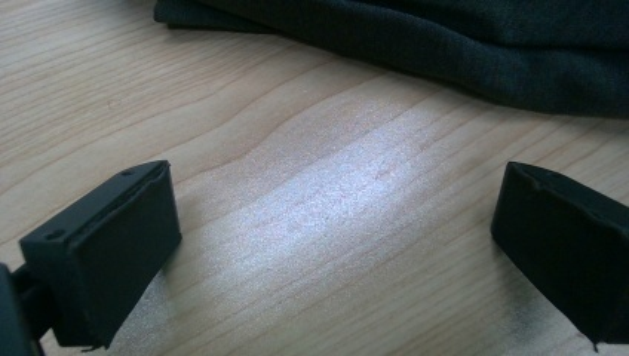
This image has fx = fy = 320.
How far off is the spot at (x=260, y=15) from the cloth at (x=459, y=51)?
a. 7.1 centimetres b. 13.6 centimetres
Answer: a. 7.1 centimetres
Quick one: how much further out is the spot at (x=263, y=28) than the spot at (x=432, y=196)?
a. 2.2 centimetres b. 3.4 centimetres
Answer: a. 2.2 centimetres
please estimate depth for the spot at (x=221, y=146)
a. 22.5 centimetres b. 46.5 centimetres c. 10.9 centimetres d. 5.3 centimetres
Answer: c. 10.9 centimetres
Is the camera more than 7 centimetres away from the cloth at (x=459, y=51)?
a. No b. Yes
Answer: b. Yes
